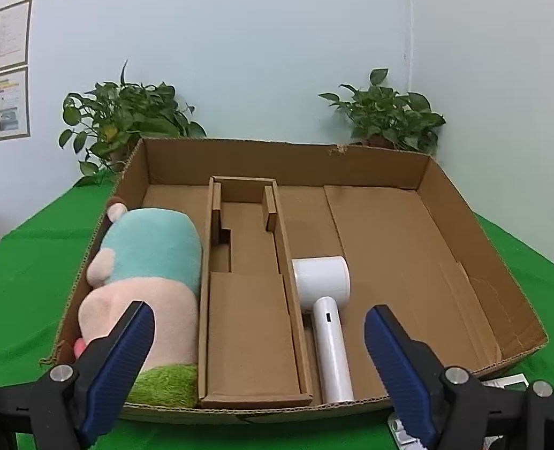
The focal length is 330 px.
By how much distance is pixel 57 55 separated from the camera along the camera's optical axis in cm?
95.0

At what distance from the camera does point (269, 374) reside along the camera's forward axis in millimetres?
226

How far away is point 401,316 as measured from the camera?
0.34m

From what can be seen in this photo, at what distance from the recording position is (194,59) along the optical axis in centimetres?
105.5

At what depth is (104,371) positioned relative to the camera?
0.230ft

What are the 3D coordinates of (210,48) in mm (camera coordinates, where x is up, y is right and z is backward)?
(633, -233, -1047)

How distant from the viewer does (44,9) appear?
2.812ft

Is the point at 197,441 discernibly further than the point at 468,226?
No

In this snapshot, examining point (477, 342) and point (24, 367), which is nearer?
point (24, 367)

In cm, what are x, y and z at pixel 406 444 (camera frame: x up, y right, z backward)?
(-18.1, 10.9, -21.3)

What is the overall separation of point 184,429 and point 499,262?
0.37 meters

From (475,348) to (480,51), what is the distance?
0.86 m

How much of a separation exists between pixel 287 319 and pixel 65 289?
312 mm

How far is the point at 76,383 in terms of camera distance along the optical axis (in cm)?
6.4

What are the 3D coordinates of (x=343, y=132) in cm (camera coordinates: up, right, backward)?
(35.7, 26.4, -124.0)

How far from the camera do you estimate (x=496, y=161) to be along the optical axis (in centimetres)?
75.4

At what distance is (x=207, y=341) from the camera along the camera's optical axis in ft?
0.78

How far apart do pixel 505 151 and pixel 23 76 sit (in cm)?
170.3

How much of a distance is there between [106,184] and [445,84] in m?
1.12

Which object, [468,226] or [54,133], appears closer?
[468,226]

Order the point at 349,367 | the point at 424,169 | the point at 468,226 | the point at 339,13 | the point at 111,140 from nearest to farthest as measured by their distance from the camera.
the point at 349,367 → the point at 468,226 → the point at 424,169 → the point at 111,140 → the point at 339,13

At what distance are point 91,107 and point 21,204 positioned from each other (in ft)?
2.15

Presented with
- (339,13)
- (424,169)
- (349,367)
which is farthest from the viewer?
(339,13)
